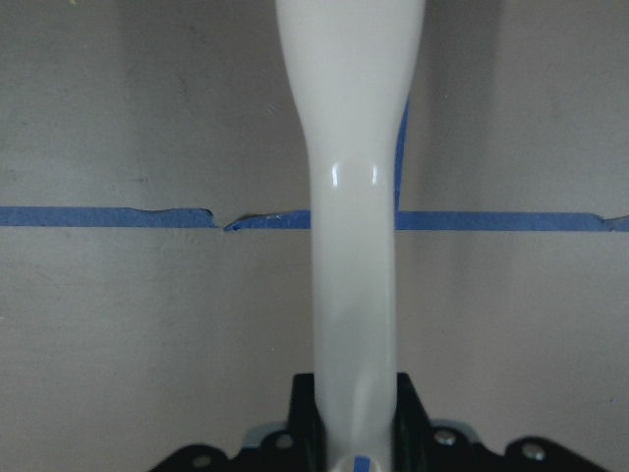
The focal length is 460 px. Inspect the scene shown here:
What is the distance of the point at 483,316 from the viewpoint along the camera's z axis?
0.25 meters

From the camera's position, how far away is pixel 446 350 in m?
0.25

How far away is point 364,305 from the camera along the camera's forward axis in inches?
4.95

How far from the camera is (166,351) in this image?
24.7 centimetres

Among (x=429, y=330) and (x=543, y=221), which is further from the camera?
(x=429, y=330)

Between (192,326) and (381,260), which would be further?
(192,326)

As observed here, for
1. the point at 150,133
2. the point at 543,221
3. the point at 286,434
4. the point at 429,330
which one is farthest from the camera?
the point at 429,330

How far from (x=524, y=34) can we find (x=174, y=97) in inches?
5.89

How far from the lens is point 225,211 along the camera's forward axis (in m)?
0.22

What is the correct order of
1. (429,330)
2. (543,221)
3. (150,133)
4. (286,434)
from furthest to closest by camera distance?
(429,330)
(543,221)
(150,133)
(286,434)

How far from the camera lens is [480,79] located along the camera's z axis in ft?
0.64

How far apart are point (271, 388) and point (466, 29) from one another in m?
0.21

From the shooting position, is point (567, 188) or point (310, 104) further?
point (567, 188)

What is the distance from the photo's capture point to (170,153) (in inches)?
8.05

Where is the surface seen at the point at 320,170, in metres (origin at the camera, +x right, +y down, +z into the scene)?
(0.001, -0.018, 0.126)

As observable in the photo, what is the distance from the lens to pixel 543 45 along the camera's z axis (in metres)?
0.19

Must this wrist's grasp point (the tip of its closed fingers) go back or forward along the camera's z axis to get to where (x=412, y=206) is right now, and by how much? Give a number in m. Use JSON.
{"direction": "forward", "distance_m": 0.058}

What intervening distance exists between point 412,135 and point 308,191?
0.05 meters

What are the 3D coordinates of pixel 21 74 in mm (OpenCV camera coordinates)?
(-123, -68, 189)

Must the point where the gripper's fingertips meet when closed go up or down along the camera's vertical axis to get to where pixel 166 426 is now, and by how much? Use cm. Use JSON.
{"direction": "down", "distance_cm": 5.4}

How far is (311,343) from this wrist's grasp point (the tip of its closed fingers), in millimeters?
90

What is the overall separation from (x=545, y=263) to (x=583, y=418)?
0.12 metres

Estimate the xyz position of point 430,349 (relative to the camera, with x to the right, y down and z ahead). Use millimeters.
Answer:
(64, 62, 253)

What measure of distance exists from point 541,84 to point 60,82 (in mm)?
205

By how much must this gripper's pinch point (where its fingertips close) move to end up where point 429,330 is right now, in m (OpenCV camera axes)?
(0.050, -0.007, 0.088)

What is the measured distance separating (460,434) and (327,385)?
37mm

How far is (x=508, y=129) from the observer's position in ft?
0.67
